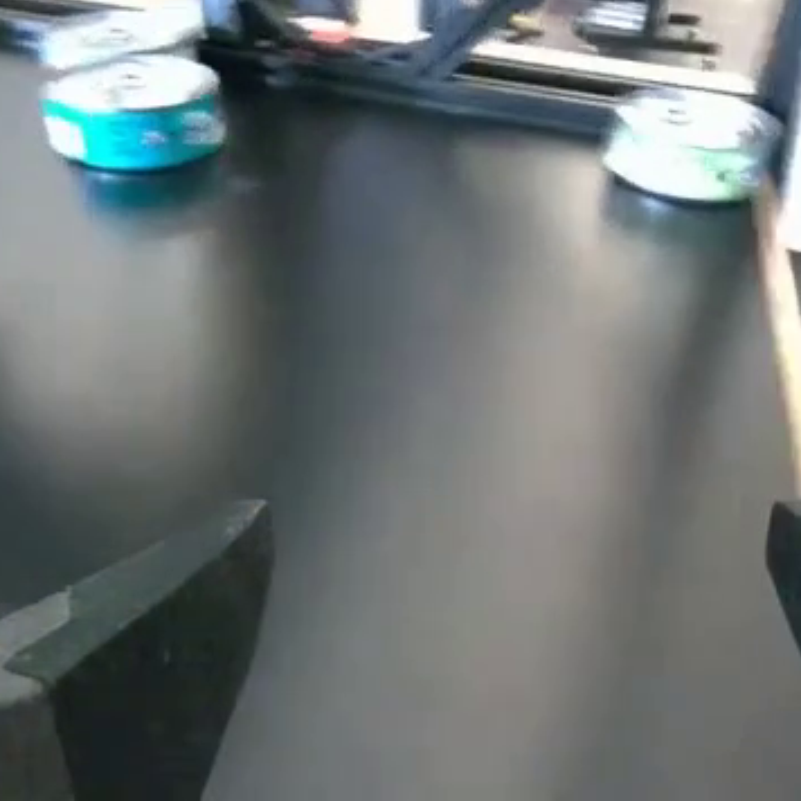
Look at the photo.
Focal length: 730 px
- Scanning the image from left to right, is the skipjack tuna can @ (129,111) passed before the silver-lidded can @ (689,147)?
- Yes.
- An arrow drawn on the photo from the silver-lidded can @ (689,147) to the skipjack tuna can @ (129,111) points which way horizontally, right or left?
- Left.
